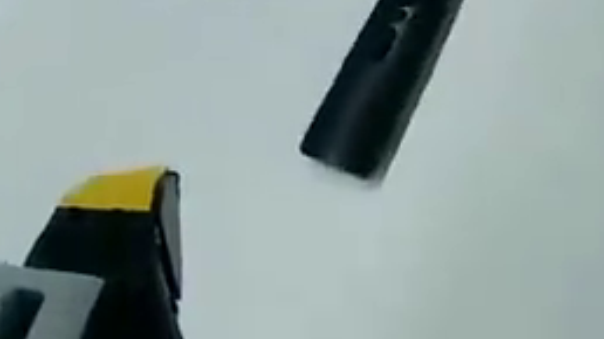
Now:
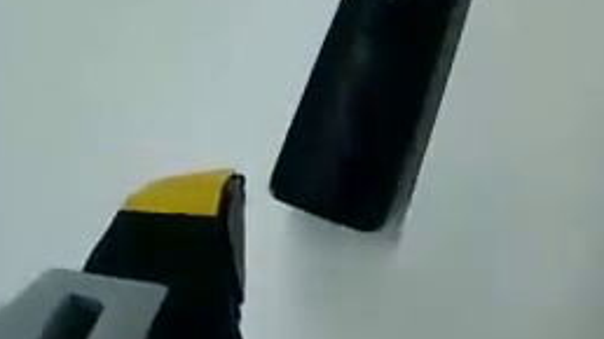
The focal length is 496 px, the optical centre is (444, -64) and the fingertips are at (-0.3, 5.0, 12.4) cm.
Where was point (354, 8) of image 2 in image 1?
[368, 40]
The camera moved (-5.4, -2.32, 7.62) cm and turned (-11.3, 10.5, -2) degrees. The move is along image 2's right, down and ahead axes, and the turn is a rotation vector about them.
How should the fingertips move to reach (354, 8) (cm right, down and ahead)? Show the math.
Match in image 1: (368, 40)
Lens distortion: small
Without the rotation = (368, 40) rotated by (11.3, -10.5, 2) degrees = (272, -61)
Parallax in x = 272 − 354 = -82 px
Pixels from centre = 272 − 444 = -172 px
Depth = (focal length × move right − pixels from centre × move ahead) / parallax = (496 × (-5.4) − (-172) × 7.62) / (-82) = (-2678.4 − (-1310.64)) / (-82) = -1367.76 / (-82) = 16.7 cm
Right of the camera = (x − centre x) × depth / focal length = (354 − 444) × 16.7 / 496 = -3.0 cm
Down from the camera = (y − centre y) × depth / focal length = (8 − (-64)) × 16.7 / 496 = 2.4 cm
From the fingertips = (right, down, depth) − fingertips = (-3.0, 2.4, 16.7) − (-0.3, 5.0, 12.4) = (-2.7, -2.6, 4.3) cm
Between the fingers? no
